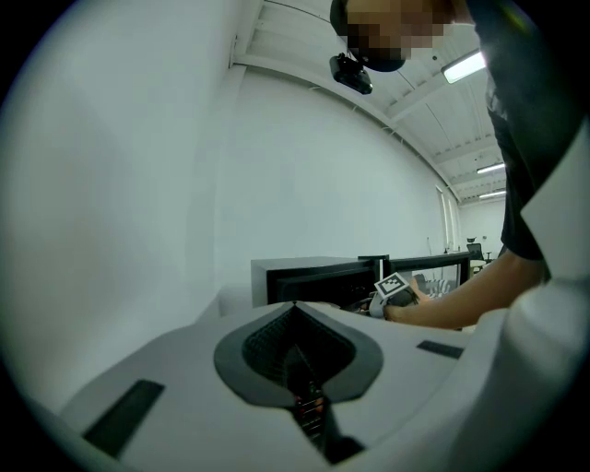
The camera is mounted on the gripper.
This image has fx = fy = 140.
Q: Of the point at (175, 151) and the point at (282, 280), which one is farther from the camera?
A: point at (175, 151)
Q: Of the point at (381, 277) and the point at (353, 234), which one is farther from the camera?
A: point at (353, 234)
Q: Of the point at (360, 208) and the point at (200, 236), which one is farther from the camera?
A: point at (360, 208)
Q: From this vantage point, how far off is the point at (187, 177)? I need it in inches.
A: 21.2
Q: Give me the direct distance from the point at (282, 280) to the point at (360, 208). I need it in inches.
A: 41.6
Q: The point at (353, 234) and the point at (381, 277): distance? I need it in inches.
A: 26.7
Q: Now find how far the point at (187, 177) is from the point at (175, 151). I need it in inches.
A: 6.3
